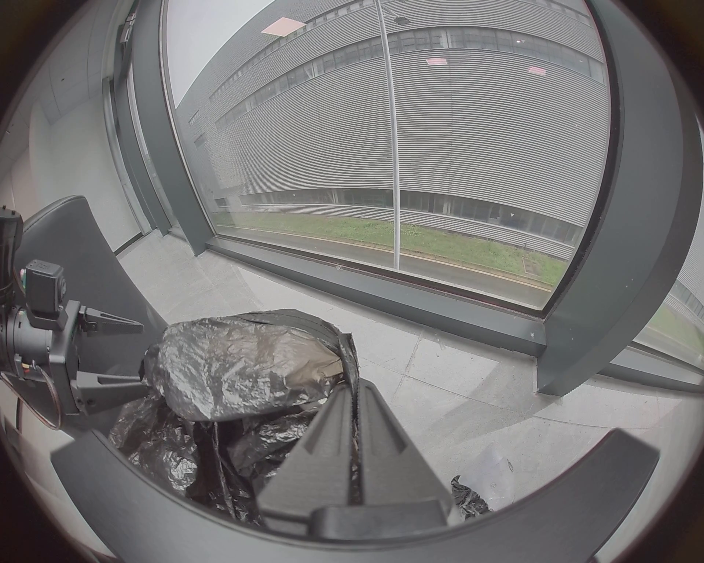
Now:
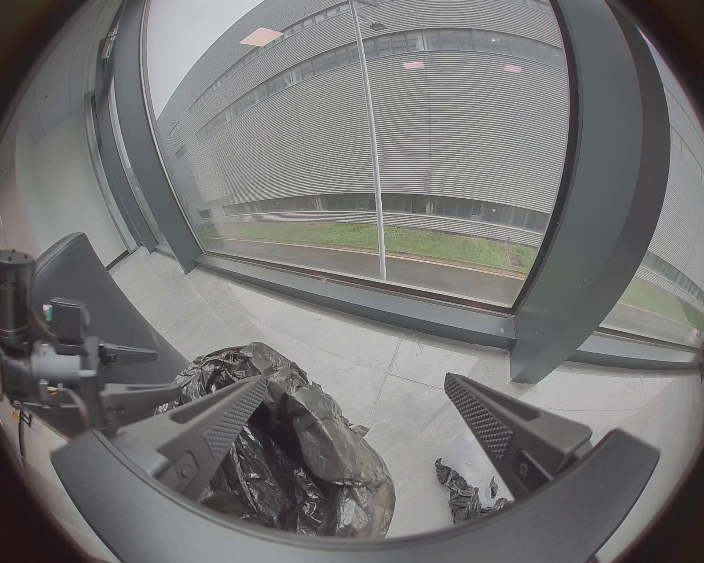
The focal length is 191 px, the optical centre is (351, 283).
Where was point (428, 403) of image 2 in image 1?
[448, 411]
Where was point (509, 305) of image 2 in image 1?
[540, 307]
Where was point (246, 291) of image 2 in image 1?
[254, 276]
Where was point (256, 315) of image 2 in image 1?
[263, 300]
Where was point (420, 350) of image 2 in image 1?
[443, 351]
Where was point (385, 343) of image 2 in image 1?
[403, 340]
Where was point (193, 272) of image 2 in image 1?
[203, 254]
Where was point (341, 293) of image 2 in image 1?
[357, 282]
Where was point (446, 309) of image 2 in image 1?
[473, 306]
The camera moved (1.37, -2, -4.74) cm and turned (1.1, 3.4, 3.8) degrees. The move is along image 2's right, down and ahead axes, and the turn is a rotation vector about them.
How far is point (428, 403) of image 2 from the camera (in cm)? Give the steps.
Match in image 1: (448, 411)
Lens distortion: too large to triangulate
Estimated depth ≈ 31.5 cm
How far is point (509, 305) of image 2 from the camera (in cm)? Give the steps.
Match in image 1: (540, 307)
Lens distortion: too large to triangulate
Estimated depth ≈ 35.4 cm
